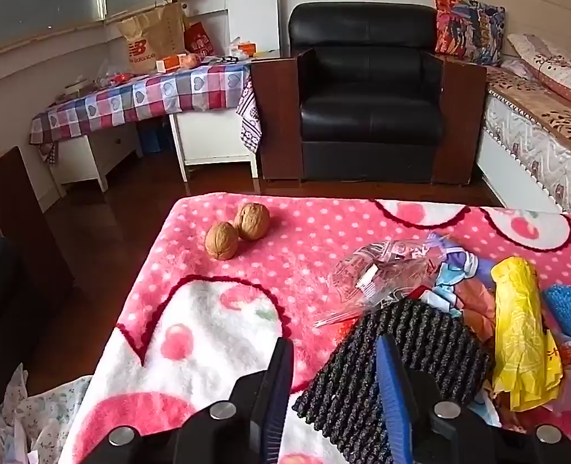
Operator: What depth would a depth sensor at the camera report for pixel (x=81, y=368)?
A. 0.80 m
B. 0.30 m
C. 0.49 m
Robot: A.
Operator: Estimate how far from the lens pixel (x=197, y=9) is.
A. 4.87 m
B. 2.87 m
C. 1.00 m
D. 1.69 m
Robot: D.
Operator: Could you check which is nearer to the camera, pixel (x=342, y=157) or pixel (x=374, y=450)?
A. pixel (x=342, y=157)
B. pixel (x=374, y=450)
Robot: B.
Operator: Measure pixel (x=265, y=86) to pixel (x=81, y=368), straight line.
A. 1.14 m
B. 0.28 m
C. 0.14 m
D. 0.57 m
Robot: A.
